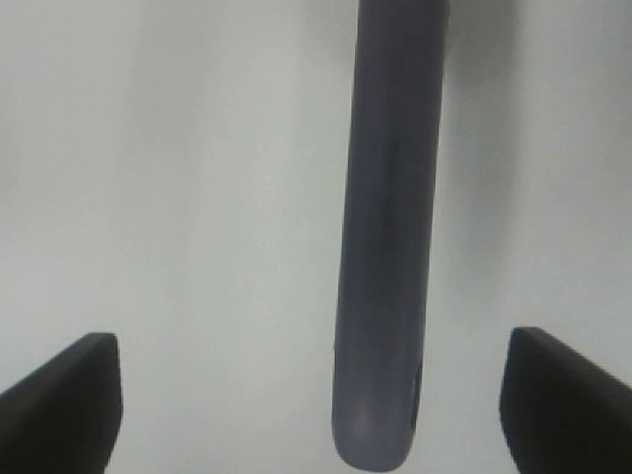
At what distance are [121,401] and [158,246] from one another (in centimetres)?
22.4

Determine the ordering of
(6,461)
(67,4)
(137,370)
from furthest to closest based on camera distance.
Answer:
1. (137,370)
2. (67,4)
3. (6,461)

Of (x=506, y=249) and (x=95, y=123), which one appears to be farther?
(x=95, y=123)

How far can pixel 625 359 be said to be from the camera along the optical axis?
302mm

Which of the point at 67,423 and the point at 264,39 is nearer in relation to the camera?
the point at 67,423

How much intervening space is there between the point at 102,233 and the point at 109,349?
0.248 metres

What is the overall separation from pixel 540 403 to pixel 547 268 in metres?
0.210

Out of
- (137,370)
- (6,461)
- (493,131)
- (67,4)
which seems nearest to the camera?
(6,461)

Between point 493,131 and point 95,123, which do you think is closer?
point 493,131

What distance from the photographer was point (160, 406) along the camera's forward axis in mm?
360

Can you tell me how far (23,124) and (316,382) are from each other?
0.222 m

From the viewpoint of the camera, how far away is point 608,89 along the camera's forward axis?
281 millimetres

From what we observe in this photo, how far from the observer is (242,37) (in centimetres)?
30.9

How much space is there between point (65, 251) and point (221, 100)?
0.430 feet

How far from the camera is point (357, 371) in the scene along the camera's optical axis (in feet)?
0.603

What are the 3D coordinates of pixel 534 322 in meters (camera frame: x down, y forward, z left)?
(0.043, 0.307, -0.110)

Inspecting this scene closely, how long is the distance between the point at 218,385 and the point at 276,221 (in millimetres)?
104

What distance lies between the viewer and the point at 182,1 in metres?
0.312

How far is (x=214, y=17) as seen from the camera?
310mm

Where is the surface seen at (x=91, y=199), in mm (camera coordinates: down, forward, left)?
(-21, 343, 128)

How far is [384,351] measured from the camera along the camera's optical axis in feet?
0.593

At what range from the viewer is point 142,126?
32.9cm

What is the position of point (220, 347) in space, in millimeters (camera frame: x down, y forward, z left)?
(63, 345, 55)
